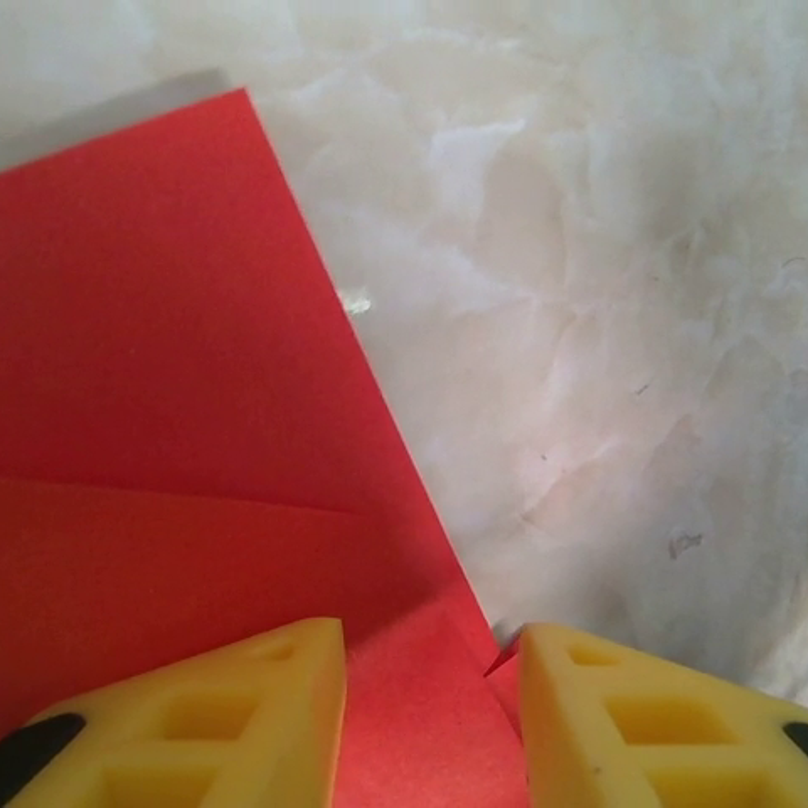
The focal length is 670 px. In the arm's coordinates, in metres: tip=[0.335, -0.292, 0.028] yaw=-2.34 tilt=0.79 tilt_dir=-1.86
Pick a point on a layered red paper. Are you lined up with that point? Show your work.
Layered red paper: pixel (127, 329)
Going straight down, the gripper lands at: (407, 636)
Gap right in the image ≈ -0.037 m
Gap up in the image ≈ 0.045 m
Image right, in the arm's axes = (cos(yaw), sin(yaw)) = (cos(-2.34), sin(-2.34)) = (-0.696, -0.718)
Image up, in the arm's axes = (-sin(yaw), cos(yaw)) = (0.718, -0.696)
Move = gap right × image right + gap up × image up = -0.037 × (-0.696, -0.718) + 0.045 × (0.718, -0.696) = (0.058, -0.005) m
Target = tip + move = (0.335, -0.292) + (0.058, -0.005) = (0.393, -0.297) m
Length of the move = √(0.058² + (-0.005)²) = 0.058 m
Lined up (within 0.02 m)? 0.058 ≥ 0.02, so no
